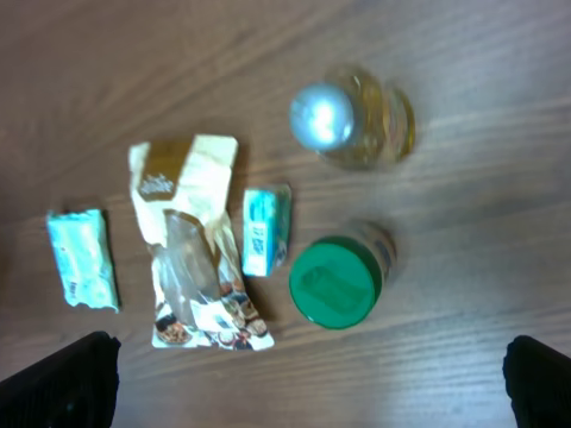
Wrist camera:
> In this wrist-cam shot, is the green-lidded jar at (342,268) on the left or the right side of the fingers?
Right
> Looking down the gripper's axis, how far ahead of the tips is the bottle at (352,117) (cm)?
10.4 centimeters
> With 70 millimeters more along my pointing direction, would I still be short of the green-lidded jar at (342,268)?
Yes
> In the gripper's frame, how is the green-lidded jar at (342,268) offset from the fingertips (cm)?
Right by 1.3 centimeters; down by 7.7 centimeters; forward by 15.9 centimeters
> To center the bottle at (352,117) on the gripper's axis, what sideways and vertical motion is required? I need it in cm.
Right by 1.3 centimeters; up by 3.8 centimeters
